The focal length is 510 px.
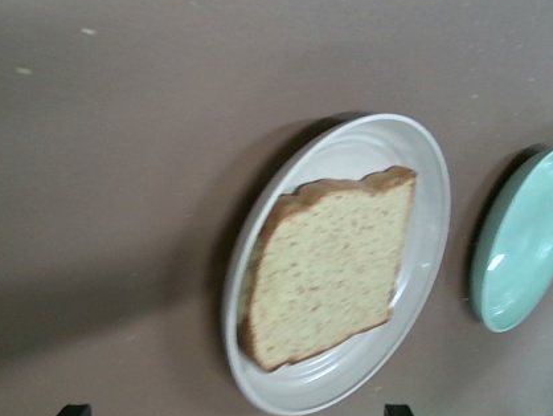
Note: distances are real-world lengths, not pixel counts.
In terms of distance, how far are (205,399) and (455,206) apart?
0.26 meters

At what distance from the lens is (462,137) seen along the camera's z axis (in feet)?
1.33

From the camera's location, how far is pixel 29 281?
209 mm

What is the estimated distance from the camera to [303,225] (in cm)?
27.7

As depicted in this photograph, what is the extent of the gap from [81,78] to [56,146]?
1.10 inches

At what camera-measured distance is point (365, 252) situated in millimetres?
325

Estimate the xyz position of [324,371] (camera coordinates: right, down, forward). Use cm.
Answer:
(3.3, 11.2, 34.8)

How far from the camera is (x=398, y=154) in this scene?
1.093 feet

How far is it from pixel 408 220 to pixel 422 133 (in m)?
0.06

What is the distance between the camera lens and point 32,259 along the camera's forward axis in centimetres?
20.7

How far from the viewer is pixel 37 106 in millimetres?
191

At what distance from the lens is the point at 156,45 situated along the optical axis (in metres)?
0.22

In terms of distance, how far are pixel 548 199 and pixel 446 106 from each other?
0.788 ft

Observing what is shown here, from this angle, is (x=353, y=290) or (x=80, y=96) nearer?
(x=80, y=96)

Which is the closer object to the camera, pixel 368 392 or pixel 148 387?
pixel 148 387

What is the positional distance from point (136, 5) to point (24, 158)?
74 millimetres

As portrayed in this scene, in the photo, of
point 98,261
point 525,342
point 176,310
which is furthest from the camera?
point 525,342

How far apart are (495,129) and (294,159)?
0.834 ft

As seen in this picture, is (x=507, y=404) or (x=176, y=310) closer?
(x=176, y=310)

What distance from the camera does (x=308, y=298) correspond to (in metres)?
0.30

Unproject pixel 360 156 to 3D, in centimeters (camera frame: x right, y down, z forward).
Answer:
(5.1, -3.1, 31.6)

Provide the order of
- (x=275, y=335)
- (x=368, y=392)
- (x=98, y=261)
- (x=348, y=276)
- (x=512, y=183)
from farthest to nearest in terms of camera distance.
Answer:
(x=512, y=183), (x=368, y=392), (x=348, y=276), (x=275, y=335), (x=98, y=261)

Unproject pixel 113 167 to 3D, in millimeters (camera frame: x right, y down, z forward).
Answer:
(-70, -17, 219)
